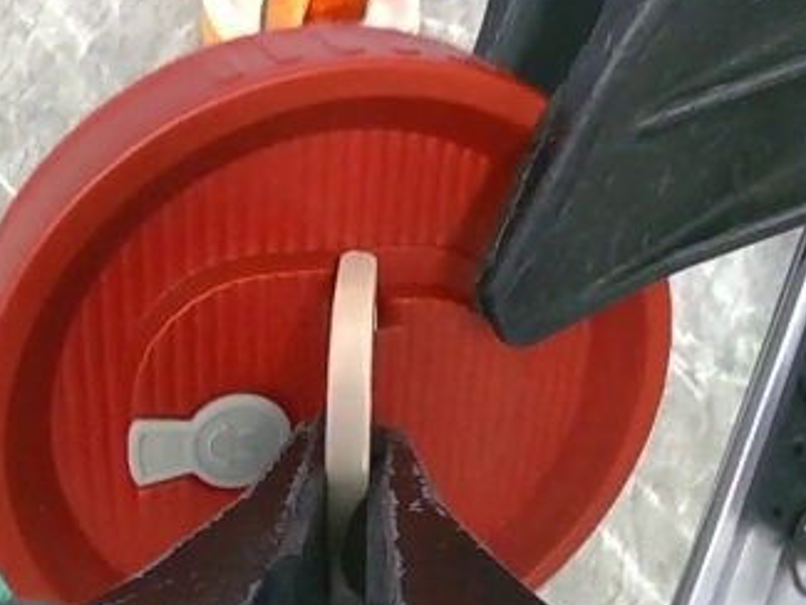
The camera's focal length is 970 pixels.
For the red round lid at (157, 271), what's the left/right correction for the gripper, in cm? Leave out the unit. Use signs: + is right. -2.7
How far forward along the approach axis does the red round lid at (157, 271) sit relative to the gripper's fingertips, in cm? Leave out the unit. 1.0
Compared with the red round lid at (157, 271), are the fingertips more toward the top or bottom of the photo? bottom
